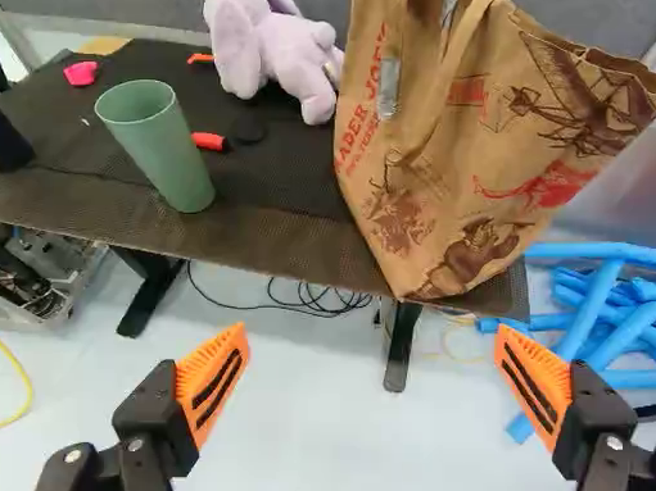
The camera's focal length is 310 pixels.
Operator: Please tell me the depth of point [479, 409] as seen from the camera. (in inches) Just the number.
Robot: 34.6
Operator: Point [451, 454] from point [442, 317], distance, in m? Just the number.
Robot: 0.440
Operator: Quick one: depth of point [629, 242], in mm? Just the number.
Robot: 997
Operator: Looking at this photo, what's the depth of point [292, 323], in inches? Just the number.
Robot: 42.9
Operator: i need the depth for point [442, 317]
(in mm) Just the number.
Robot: 1075
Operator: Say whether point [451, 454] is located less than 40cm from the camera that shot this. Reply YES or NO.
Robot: NO
